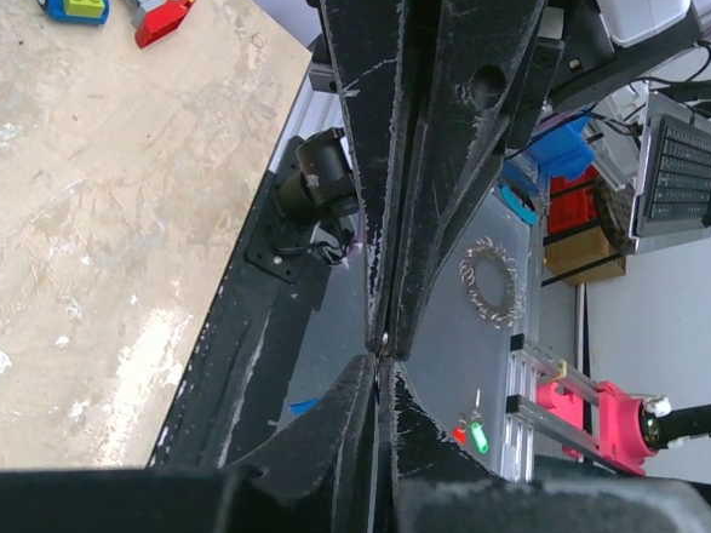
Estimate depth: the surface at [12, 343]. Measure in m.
0.448 meters.

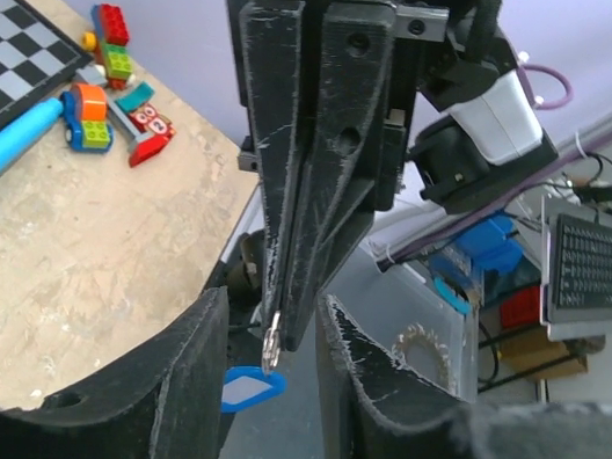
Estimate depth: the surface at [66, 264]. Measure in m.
0.602 meters.

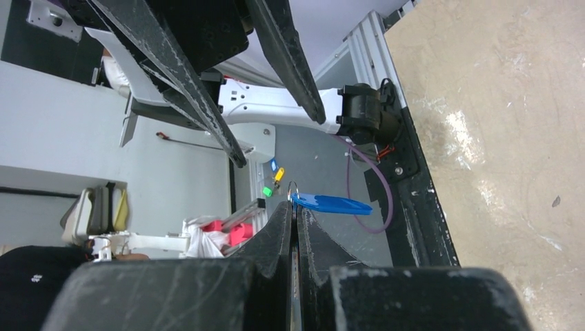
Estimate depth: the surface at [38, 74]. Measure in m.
2.309 meters.

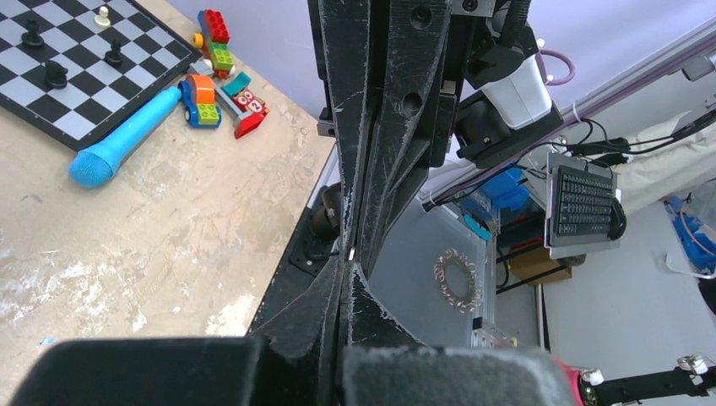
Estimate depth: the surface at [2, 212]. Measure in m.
0.442 meters.

